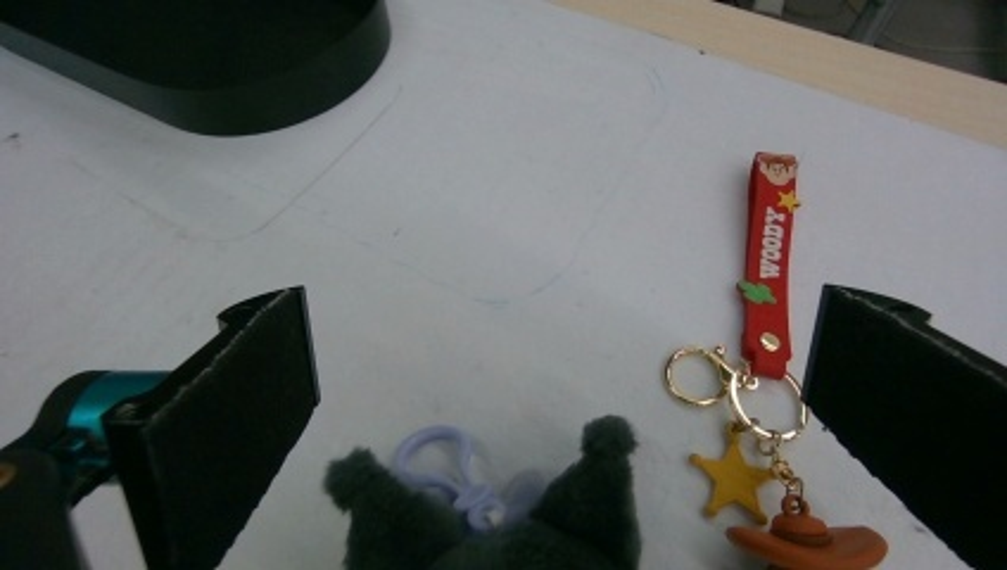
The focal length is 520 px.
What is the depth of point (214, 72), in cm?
29.5
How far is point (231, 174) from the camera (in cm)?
25.7
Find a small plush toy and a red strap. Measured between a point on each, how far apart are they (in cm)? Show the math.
Small plush toy: pixel (414, 533), depth ~ 13.6 cm
Red strap: pixel (775, 203), depth ~ 21.8 cm
Offset in the image plane ~ 17.1 cm
Depth offset = 21.8 - 13.6 = 8.2 cm
Distance = sqrt(offset in the image plane**2 + depth offset**2) = sqrt(17.1**2 + 8.2**2) = 19.0 cm
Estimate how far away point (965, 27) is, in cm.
114.5
